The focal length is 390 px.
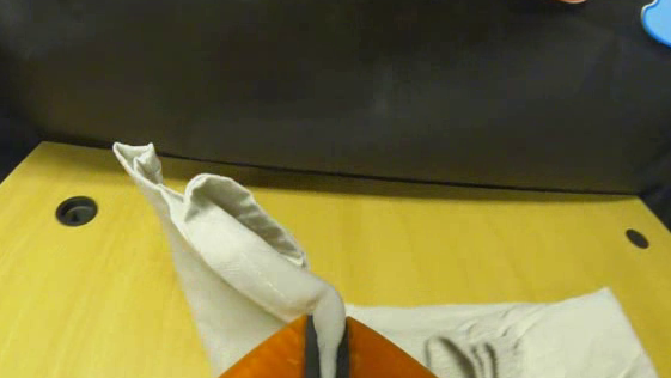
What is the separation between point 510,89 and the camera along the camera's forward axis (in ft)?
1.376

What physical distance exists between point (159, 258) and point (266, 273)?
0.270 meters

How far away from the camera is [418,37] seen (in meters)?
0.355

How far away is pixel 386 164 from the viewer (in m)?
0.491

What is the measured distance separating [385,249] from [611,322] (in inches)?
12.02

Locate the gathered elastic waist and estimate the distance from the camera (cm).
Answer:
[480,370], 29.5 cm

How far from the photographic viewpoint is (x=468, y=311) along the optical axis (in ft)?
1.191

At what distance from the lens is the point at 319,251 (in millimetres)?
418

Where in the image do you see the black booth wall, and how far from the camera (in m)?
(287,63), 0.355 m

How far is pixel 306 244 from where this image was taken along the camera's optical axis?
0.425 m

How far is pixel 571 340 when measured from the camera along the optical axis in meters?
0.326

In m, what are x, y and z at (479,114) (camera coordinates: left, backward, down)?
(-0.178, -0.442, -0.102)

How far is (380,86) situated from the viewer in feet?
1.303

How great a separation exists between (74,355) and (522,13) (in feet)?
1.919

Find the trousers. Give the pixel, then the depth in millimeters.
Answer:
[526,355], 311 millimeters

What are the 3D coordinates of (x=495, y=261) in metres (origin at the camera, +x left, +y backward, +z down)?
(-0.201, -0.448, 0.107)

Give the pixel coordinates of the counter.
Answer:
(24,339)

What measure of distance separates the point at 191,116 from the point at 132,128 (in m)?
0.080

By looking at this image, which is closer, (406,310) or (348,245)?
(406,310)

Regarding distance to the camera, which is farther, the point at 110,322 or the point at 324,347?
the point at 110,322
